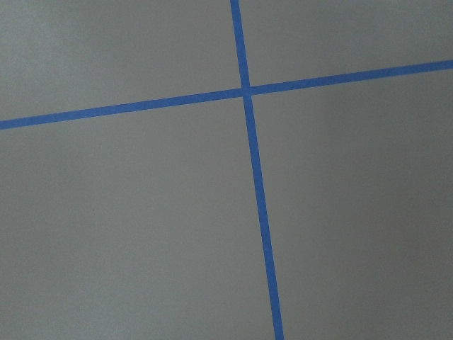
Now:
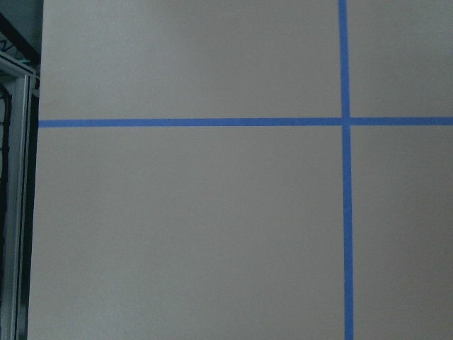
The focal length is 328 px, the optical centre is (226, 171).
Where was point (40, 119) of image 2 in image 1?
out of view
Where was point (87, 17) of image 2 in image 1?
out of view
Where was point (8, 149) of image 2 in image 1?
out of view
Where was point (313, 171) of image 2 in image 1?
[223, 149]
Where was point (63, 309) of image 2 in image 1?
out of view
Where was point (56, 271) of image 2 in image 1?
out of view
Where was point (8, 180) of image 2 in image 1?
out of view
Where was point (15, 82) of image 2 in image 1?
out of view
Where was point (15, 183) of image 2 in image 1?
out of view
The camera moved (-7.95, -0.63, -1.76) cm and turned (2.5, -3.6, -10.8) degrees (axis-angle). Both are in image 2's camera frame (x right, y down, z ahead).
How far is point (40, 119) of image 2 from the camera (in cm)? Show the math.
In image 1: out of view, so can't triangulate
Estimated depth ≈ 41.3 cm
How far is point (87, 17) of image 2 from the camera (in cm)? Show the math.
In image 1: out of view, so can't triangulate
Estimated depth ≈ 41.2 cm
